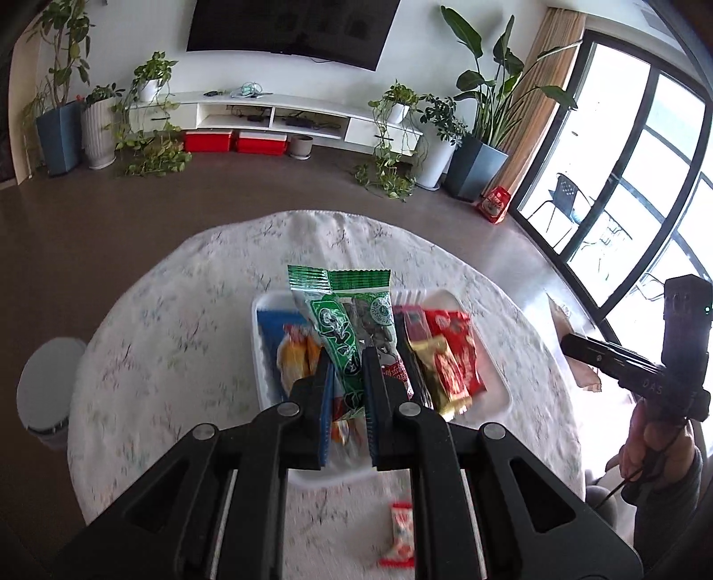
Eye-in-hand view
> How far from the camera would you say the round table at pixel (170, 339) is? Give it in centimetres. Use a full sentence.
The range from the camera to the round table at pixel (170, 339) is 25.0 cm.
> Which object has the greater depth, the white tray at pixel (257, 357) or the spot at pixel (554, 273)? Use a full sentence.
Measured from the camera, the farther of the white tray at pixel (257, 357) and the spot at pixel (554, 273) is the spot at pixel (554, 273).
> Which is farther from the spot the photo was taken from, the spot at pixel (195, 211) or the spot at pixel (463, 211)? Use a full sentence.
In terms of distance to the camera, between the spot at pixel (195, 211) and the spot at pixel (463, 211) the larger belongs to the spot at pixel (463, 211).
